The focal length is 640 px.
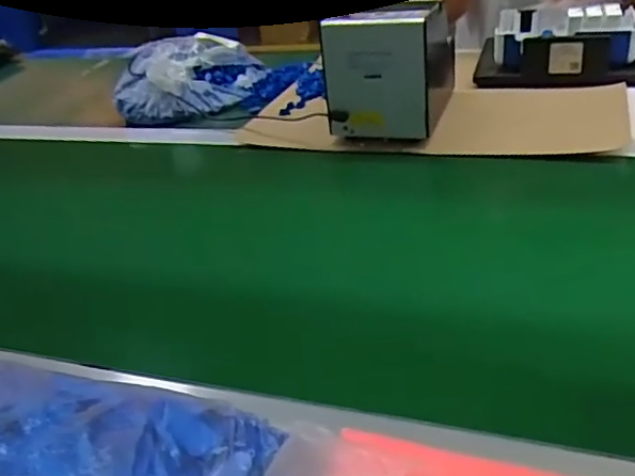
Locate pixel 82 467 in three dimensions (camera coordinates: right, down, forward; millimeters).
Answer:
(-138, 135, 377)

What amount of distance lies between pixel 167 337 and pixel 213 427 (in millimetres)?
859

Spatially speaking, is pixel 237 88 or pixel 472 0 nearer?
pixel 237 88

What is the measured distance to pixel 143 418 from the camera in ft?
1.316

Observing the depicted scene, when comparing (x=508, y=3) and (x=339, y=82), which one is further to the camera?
(x=508, y=3)

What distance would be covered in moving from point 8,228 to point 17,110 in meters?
0.256

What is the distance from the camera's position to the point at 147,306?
48.24 inches

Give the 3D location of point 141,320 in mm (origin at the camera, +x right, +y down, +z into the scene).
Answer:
(-333, 156, 1212)

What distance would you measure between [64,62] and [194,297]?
651 mm

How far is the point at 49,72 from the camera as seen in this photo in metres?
1.415

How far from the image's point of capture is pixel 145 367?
124.7cm

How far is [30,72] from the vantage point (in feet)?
4.528

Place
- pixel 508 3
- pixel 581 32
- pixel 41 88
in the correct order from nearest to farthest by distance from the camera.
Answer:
pixel 581 32
pixel 508 3
pixel 41 88

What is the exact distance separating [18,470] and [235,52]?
2.595 feet

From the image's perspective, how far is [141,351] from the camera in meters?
1.233

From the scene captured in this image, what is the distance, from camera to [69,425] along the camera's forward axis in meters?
0.403

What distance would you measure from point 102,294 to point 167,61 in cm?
47.6

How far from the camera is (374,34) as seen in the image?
71.7 cm

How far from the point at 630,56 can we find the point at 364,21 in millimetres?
374

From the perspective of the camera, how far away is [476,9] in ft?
3.839

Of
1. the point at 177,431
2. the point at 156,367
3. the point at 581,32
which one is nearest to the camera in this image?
the point at 177,431

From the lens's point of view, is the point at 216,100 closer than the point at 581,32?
No

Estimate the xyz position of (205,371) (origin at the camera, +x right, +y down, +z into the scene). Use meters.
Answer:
(-0.221, 0.264, 1.262)
